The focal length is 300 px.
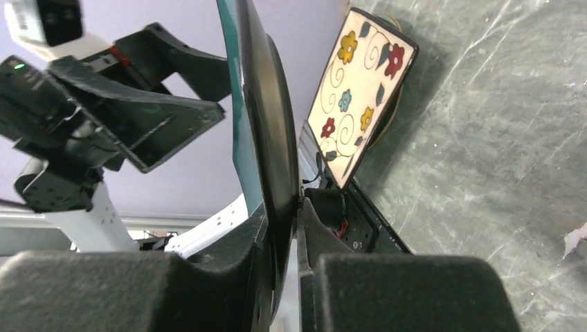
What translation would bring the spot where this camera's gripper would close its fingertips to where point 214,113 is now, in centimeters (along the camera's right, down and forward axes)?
(-5.7, -5.7, 7.6)

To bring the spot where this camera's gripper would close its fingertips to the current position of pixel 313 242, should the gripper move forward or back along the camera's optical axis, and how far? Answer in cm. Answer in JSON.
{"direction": "back", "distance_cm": 6.2}

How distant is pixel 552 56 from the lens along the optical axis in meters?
0.220

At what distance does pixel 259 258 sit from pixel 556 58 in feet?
0.858

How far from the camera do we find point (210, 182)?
0.745 meters

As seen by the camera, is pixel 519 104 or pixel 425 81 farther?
pixel 425 81

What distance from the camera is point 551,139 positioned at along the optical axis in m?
0.215

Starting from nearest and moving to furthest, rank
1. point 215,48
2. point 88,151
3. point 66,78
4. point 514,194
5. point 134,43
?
point 66,78, point 514,194, point 134,43, point 88,151, point 215,48

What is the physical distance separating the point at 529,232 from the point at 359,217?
228 mm

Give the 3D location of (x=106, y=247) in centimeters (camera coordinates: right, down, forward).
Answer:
(-27.0, 11.7, 41.7)

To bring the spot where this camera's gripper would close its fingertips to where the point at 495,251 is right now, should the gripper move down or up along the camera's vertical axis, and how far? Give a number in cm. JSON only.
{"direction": "down", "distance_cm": 5.3}

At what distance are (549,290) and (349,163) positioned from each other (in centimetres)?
25.0

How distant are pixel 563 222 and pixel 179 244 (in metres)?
0.483

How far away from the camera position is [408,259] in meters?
0.033

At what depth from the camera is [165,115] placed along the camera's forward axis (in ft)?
0.748

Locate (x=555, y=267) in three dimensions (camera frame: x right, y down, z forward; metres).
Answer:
(0.176, 0.071, 0.204)

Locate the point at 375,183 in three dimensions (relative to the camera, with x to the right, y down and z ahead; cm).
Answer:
(10.8, 2.7, 42.2)

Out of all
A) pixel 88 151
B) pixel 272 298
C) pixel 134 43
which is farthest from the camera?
pixel 88 151

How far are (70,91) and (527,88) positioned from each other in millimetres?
343

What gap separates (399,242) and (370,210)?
72mm

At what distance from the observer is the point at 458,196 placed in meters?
0.286

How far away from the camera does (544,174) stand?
0.711ft

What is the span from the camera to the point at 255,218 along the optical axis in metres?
0.111

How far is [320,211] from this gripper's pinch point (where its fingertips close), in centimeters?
31.4

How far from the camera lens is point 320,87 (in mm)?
538

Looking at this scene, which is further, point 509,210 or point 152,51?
point 152,51

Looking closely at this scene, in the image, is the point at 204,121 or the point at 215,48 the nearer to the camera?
the point at 204,121
